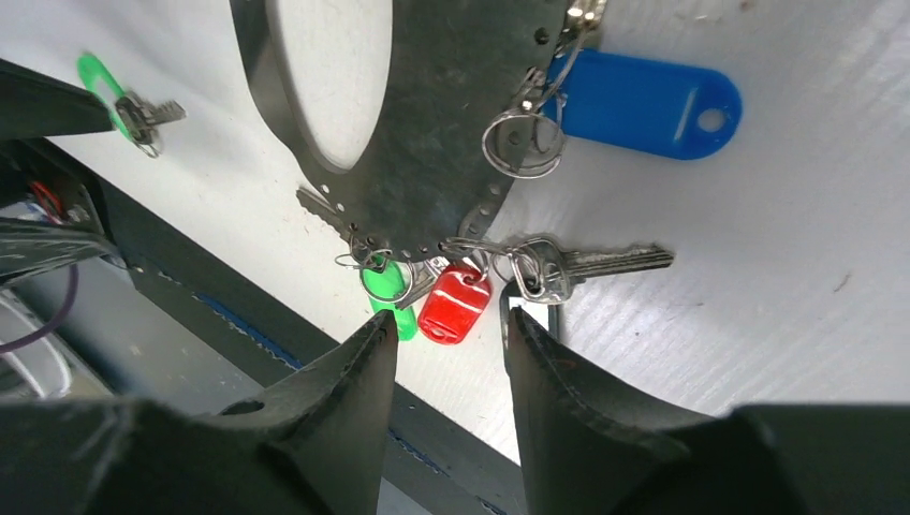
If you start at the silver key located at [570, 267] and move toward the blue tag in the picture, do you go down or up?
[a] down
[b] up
b
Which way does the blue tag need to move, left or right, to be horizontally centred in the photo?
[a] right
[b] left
b
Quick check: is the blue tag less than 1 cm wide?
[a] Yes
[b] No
b
